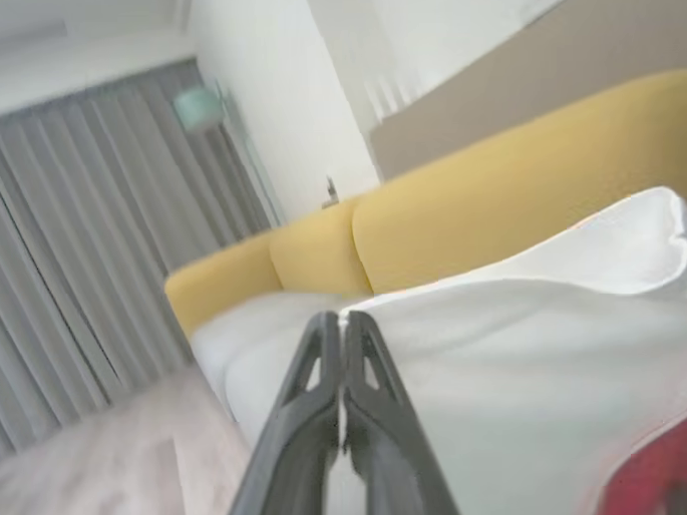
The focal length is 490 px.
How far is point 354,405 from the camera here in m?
0.08

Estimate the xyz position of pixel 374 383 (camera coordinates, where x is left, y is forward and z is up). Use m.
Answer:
(-0.006, 0.086, -0.022)

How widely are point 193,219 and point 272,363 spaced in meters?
2.51

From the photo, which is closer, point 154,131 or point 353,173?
point 353,173

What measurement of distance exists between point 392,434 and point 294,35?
2.28 metres

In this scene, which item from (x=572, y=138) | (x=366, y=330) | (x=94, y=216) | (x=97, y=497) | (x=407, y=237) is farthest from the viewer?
(x=94, y=216)

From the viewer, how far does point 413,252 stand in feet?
4.47

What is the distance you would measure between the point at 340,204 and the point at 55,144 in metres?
2.41

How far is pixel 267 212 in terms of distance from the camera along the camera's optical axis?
3.66 meters

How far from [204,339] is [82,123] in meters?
2.02

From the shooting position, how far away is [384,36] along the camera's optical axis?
6.632 ft

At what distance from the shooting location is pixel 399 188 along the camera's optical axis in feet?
4.65

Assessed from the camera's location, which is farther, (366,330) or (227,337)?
(227,337)

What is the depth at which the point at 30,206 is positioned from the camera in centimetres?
317.5

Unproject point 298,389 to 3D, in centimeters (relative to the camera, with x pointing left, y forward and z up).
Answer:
(0.8, 8.3, -2.3)

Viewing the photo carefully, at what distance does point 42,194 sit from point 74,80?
790 mm

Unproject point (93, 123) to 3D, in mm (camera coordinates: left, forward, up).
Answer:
(1695, 3347, 909)

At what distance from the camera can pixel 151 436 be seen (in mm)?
2246

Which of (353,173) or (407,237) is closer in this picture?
(407,237)

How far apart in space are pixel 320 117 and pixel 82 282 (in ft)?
6.89

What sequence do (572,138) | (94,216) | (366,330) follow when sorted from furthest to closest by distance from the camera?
(94,216)
(572,138)
(366,330)

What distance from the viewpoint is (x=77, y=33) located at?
3190 mm

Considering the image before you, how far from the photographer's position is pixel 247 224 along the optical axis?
3699 mm
